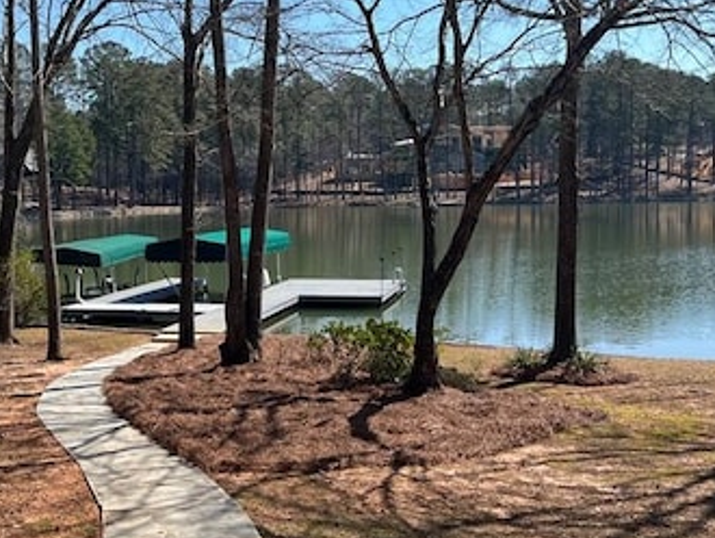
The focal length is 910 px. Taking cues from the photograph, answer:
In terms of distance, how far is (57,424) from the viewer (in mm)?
7392

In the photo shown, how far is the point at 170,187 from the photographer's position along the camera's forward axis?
69.9 metres

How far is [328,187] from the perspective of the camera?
75.0 meters

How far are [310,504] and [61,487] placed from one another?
1.57m

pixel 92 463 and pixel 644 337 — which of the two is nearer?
pixel 92 463

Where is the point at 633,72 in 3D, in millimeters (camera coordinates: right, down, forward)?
(2809, -2023, 9641)

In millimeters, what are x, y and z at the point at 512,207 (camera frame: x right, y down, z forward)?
(11061, -4532, 67513)

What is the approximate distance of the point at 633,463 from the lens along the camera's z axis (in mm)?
6311

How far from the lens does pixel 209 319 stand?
18.6 m

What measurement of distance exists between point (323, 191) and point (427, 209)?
64.4 meters

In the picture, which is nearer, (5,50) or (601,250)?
(5,50)

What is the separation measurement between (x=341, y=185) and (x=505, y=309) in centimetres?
5400

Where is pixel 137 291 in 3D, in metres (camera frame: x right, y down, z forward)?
(-5.77, 0.60, 23.44)

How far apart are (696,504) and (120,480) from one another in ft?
11.0

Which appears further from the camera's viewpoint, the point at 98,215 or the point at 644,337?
the point at 98,215

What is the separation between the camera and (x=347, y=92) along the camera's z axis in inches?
400

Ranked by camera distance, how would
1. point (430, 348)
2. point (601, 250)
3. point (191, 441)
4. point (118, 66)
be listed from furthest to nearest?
point (118, 66)
point (601, 250)
point (430, 348)
point (191, 441)

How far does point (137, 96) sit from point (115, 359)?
43.2 meters

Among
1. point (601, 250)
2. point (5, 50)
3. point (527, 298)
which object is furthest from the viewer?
point (601, 250)

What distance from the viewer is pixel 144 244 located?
23.8 m

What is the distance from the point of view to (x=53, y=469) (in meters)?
5.88

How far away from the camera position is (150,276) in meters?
31.0

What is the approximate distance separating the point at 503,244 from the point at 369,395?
2958 centimetres
